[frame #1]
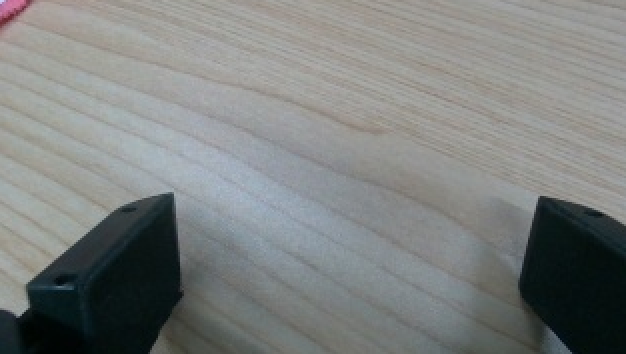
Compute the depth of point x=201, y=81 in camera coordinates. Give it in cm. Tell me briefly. The camera sees point x=201, y=81 at a depth of 13 centimetres.
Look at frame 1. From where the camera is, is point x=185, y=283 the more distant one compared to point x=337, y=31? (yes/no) No.
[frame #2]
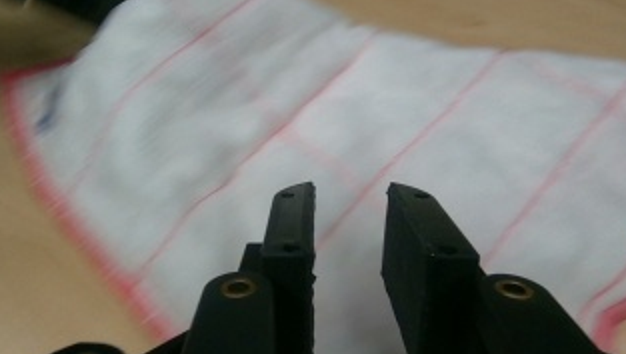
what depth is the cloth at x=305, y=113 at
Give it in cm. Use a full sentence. The distance from the camera to the cloth at x=305, y=113 is 20 centimetres.
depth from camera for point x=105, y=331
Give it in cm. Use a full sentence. In this image, the depth of point x=105, y=331 is roughly 14 centimetres.
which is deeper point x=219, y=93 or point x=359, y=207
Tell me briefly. For point x=219, y=93 versus point x=359, y=207, the deeper object is point x=219, y=93.
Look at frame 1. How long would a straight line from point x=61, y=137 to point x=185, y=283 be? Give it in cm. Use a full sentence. A string stretched from point x=61, y=137 to point x=185, y=283 would measure 6 centimetres.
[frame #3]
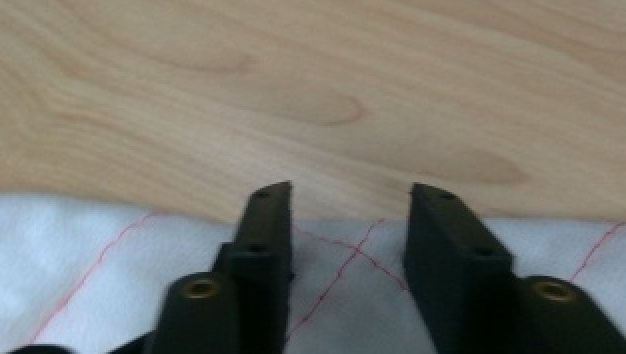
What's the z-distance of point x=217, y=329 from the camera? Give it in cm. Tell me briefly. The camera depth at point x=217, y=329 is 6 centimetres.
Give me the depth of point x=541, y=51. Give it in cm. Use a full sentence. In this image, the depth of point x=541, y=51 is roughly 15 centimetres.
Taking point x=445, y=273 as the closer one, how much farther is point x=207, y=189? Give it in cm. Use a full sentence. The depth gap between point x=445, y=273 and the farther point x=207, y=189 is 5 centimetres.
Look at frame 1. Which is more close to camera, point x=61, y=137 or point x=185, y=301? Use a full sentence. Of point x=61, y=137 and point x=185, y=301, the lower depth value goes to point x=185, y=301.
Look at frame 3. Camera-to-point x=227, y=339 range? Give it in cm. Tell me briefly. The distance from the camera to point x=227, y=339 is 6 centimetres.
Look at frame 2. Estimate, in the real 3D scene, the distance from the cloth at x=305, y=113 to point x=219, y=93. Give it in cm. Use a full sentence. A straight line from the cloth at x=305, y=113 to point x=219, y=93 would be 4 centimetres long.
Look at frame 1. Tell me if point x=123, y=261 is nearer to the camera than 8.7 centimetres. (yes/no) Yes.
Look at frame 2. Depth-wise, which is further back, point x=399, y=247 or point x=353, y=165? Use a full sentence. Ranking point x=399, y=247 and point x=353, y=165 by depth, the farther comes out as point x=353, y=165.
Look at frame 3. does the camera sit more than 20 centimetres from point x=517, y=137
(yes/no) No.
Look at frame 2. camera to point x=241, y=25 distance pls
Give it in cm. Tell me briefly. Point x=241, y=25 has a depth from the camera of 23 centimetres.
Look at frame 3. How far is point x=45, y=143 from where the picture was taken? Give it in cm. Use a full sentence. From the look of it, point x=45, y=143 is 14 centimetres from the camera.
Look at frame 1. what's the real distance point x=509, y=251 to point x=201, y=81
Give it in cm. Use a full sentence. A string stretched from point x=509, y=251 to point x=201, y=81 would measure 10 centimetres.
